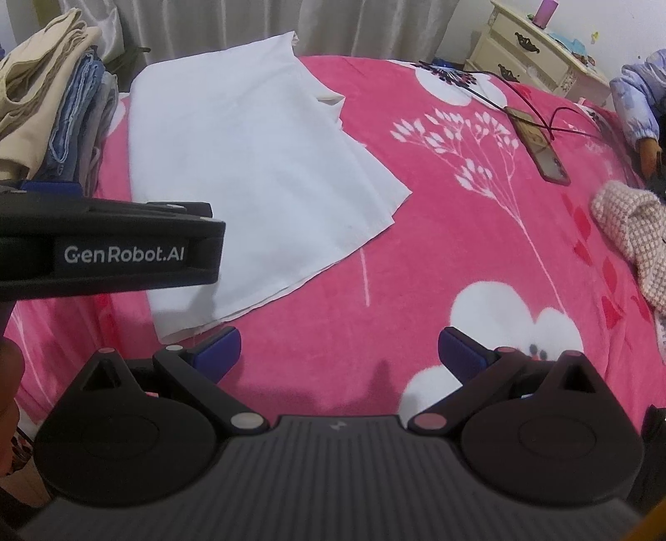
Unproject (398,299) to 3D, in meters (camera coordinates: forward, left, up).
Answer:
(0.235, -0.045, -0.017)

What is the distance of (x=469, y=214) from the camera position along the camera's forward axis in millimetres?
290

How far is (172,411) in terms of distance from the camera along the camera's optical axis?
5.7cm

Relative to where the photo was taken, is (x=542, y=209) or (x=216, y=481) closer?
(x=216, y=481)

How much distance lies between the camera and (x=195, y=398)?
65 millimetres

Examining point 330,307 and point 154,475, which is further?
point 330,307

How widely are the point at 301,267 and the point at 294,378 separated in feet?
0.263

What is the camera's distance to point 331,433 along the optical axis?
0.057 m

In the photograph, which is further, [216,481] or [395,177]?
[395,177]

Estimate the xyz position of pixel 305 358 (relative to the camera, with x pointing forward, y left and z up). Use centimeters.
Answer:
(20.5, 2.3, -5.5)

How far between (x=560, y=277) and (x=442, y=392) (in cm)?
19.7

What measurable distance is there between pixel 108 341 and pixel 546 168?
1.814 feet

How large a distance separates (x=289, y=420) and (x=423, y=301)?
19.4 cm

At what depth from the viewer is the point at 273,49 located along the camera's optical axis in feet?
1.091

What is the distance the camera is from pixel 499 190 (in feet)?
1.042

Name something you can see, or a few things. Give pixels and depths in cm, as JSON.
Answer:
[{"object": "phone", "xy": [537, 146], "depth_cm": 39.0}]

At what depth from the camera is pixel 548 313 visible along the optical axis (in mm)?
256

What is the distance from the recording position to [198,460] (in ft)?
0.148
